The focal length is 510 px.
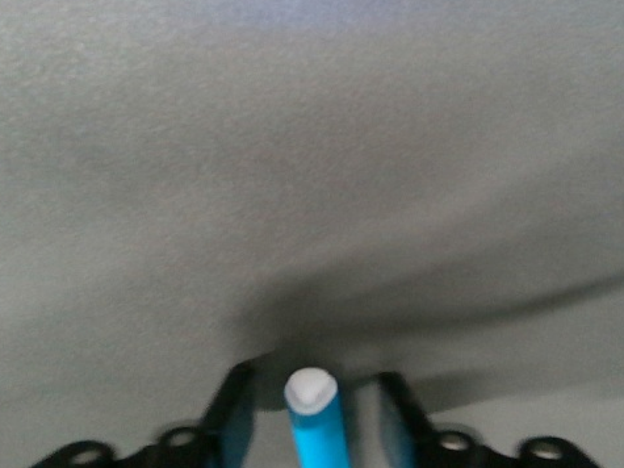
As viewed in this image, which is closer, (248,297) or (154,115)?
(154,115)

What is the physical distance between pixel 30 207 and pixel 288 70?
0.071m

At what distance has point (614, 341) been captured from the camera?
128 mm

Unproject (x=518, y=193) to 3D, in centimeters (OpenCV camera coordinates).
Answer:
(4.5, -0.9, 10.8)

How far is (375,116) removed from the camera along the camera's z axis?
0.109 meters

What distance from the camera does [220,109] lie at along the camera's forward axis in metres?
0.110

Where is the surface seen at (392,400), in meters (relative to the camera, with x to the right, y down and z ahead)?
(0.022, 0.045, 0.137)

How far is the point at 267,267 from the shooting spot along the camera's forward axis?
12.6 cm

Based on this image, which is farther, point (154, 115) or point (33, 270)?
point (33, 270)

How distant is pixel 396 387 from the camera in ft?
0.468

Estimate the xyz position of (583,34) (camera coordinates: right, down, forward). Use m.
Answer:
(0.054, -0.039, 0.096)

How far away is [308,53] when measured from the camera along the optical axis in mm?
103

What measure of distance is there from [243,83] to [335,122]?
0.021 m

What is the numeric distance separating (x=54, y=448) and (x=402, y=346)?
12.5 cm

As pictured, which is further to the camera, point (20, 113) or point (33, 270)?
point (33, 270)

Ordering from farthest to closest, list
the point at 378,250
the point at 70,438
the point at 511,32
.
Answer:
the point at 70,438, the point at 378,250, the point at 511,32

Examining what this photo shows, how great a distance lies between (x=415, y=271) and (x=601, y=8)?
6.7 centimetres

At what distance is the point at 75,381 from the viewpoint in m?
0.154

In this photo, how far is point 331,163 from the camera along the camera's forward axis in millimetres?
108

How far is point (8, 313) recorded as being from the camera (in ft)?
0.469

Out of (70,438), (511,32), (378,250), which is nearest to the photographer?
(511,32)

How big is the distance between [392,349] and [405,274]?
26 mm

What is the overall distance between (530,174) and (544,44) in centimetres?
2.6
